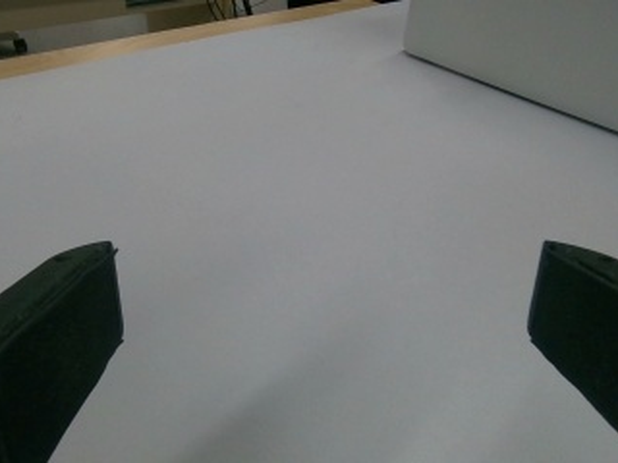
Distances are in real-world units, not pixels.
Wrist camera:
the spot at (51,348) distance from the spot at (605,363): 9.5 cm.
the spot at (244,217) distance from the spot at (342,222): 5.3 cm.
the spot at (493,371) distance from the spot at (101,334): 15.1 cm.
